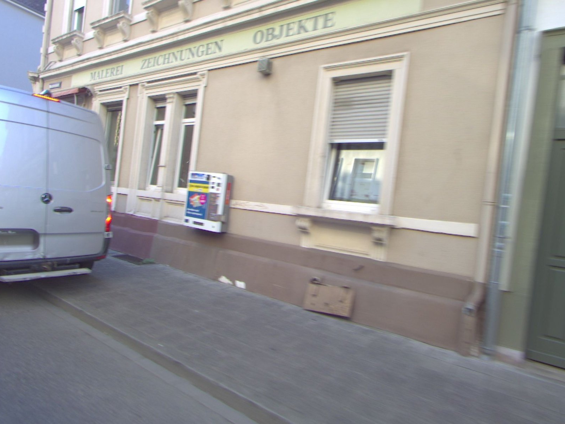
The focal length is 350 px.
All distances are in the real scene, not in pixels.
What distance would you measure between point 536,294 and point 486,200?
1142 mm

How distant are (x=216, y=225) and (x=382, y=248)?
2.97 m

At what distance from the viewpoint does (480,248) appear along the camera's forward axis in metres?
4.08

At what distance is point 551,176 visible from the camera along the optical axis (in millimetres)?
3829

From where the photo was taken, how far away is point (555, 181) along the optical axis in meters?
3.83

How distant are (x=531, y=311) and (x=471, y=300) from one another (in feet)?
2.12

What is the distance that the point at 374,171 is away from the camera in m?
5.30

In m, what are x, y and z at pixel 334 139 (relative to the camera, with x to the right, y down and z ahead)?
(0.81, -1.10, 5.48)

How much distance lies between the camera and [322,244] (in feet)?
17.6

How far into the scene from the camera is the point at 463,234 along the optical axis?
4192 mm

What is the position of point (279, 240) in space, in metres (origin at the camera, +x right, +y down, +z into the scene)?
(-0.06, 0.45, 5.78)

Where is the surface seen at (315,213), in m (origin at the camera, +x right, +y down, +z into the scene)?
(0.49, 0.03, 5.16)

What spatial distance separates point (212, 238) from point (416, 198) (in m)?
3.78

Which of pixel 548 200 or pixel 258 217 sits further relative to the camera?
pixel 258 217

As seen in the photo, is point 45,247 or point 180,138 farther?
point 180,138

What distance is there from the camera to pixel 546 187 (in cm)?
378

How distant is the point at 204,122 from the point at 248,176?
165 cm

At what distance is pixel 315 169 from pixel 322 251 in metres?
1.23

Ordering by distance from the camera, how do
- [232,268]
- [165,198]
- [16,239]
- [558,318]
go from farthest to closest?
[165,198], [232,268], [16,239], [558,318]

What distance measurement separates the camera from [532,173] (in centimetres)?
373

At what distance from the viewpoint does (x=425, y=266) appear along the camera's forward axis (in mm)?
4400

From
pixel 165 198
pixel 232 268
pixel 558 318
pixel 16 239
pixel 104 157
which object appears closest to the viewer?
pixel 558 318

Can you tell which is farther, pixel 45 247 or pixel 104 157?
pixel 104 157
